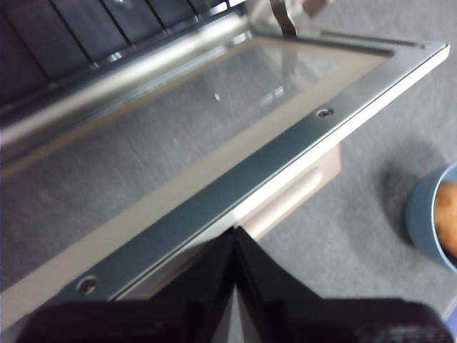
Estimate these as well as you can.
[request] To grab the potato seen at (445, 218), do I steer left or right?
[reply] right
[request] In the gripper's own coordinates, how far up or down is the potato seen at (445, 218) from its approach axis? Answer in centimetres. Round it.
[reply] down: 10cm
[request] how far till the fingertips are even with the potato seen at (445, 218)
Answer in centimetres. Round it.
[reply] ~20cm
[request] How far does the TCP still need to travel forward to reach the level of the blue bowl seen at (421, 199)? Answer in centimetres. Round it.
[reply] ~21cm
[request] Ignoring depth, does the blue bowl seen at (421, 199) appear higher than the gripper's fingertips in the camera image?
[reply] yes
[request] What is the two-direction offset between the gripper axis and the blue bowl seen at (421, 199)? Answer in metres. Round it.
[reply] right: 0.20m / down: 0.08m
